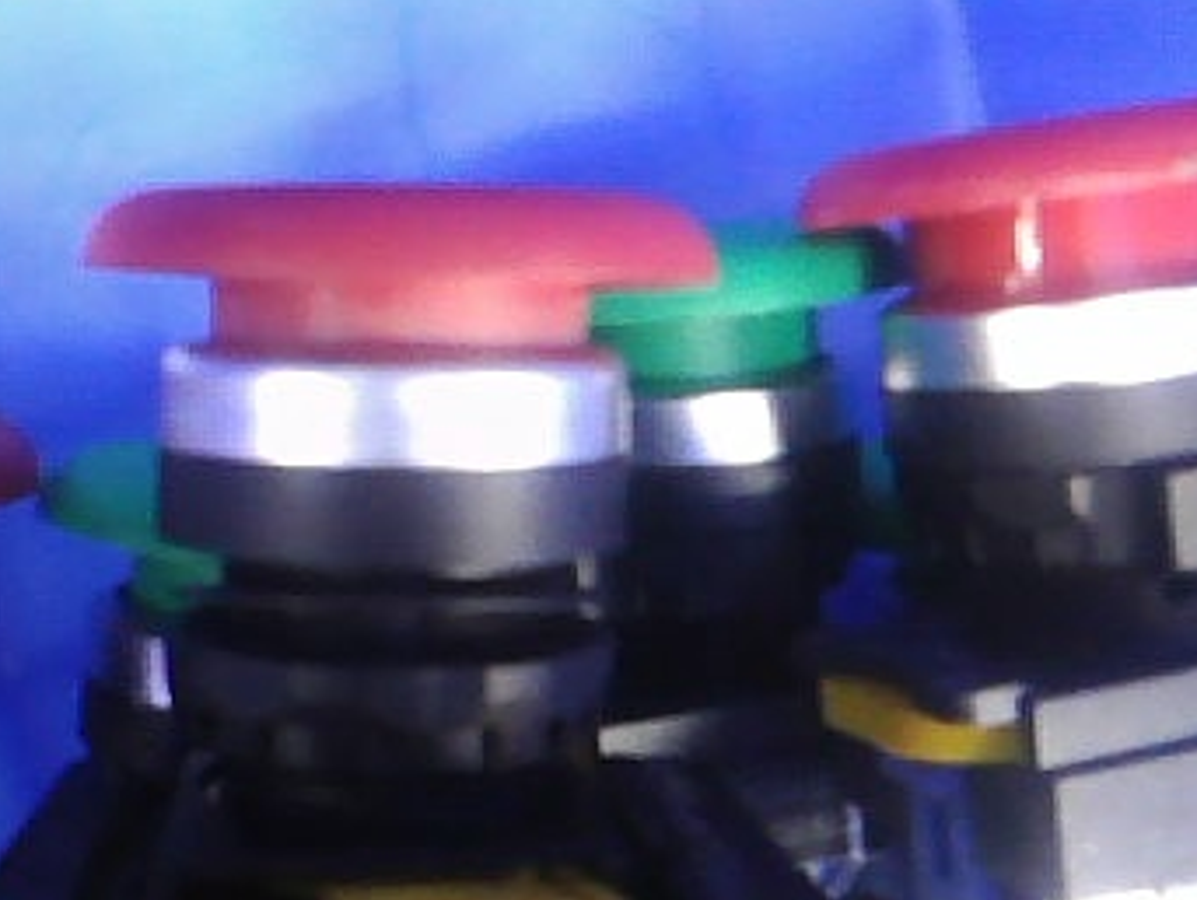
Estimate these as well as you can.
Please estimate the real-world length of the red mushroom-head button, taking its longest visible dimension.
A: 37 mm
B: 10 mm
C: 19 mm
A
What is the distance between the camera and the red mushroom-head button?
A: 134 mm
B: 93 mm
B
